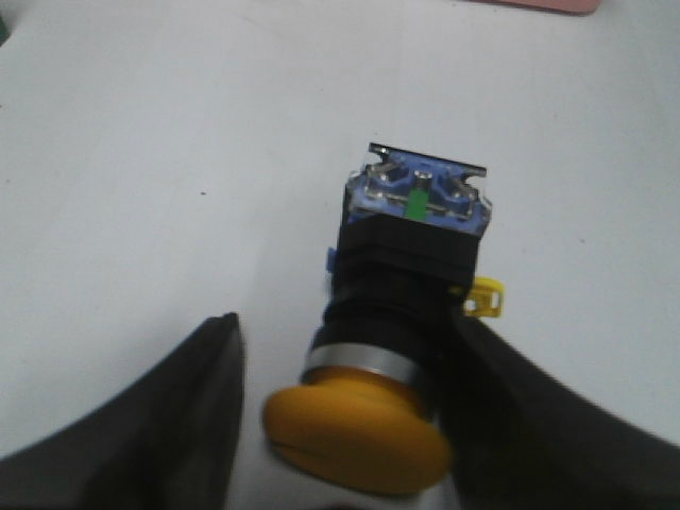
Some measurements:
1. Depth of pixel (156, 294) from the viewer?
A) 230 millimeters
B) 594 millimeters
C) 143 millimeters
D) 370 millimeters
C
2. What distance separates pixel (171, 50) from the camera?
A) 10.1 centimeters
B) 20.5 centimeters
B
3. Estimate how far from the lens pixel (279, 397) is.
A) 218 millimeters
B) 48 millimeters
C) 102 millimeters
C
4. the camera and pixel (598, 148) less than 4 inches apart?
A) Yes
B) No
B
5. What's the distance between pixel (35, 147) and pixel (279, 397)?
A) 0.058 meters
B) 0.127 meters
B
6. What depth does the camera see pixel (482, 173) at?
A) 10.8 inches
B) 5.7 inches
B
